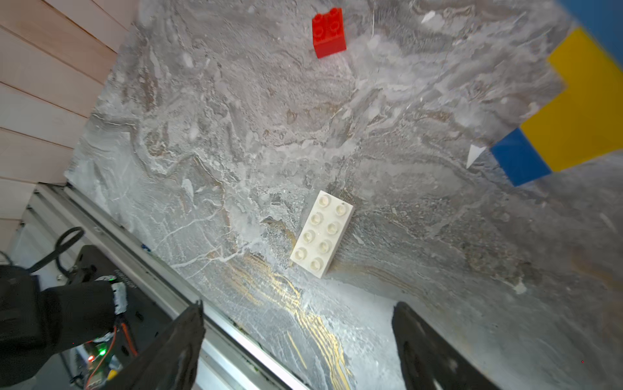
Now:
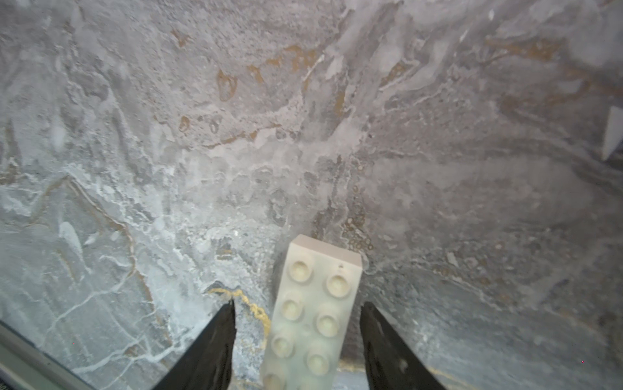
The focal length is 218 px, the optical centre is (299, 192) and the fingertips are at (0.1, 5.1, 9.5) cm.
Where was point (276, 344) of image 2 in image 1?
[304, 236]
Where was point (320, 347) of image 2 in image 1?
[326, 239]
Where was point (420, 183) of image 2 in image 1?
[382, 172]
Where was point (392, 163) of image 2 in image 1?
[369, 161]
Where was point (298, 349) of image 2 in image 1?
[315, 239]
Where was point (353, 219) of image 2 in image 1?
[346, 188]
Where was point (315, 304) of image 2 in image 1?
[327, 218]
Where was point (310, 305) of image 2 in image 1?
[324, 219]
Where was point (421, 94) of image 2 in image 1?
[386, 131]
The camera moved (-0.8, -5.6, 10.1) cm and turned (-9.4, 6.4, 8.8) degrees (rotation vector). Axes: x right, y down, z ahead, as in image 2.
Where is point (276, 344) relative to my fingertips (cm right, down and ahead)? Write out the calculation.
Match in image 1: (304, 236)
Lens distortion: small
With the camera's turn undone = (304, 236) rotated by (9.4, -6.4, -8.8) degrees = (284, 200)
Shift in y = 200 - 344 = -144 px
Pixels from centre = 200 - 192 = 8 px
Depth = (focal length * move down - pixels from centre * move ahead) / shift = (218 * (-5.6) - 8 * 10.1) / (-144) = (-1220.8 - 80.8) / (-144) = -1301.6 / (-144) = 9.0 cm
Right of the camera ≈ -0.9 cm
Down from the camera ≈ 5.9 cm
Offset = (right, down, depth) - fingertips = (-0.9, 5.9, 9.0) - (0.1, 5.1, 9.5) = (-1.0, 0.8, -0.5) cm
Is that point where the fingertips would close? yes
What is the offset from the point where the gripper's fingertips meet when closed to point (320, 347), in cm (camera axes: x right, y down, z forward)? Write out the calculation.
Match in image 1: (326, 239)
Lens distortion: small
With the camera's turn undone = (326, 239) rotated by (9.4, -6.4, -8.8) degrees = (305, 200)
Shift in y = 200 - 347 = -147 px
Pixels from centre = 200 - 192 = 8 px
Depth = (focal length * move down - pixels from centre * move ahead) / shift = (218 * (-5.6) - 8 * 10.1) / (-147) = (-1220.8 - 80.8) / (-147) = -1301.6 / (-147) = 8.9 cm
Right of the camera ≈ 0.9 cm
Down from the camera ≈ 5.9 cm
Offset = (right, down, depth) - fingertips = (0.9, 5.9, 8.9) - (0.1, 5.1, 9.5) = (0.8, 0.8, -0.6) cm
Is that point where the fingertips would close? yes
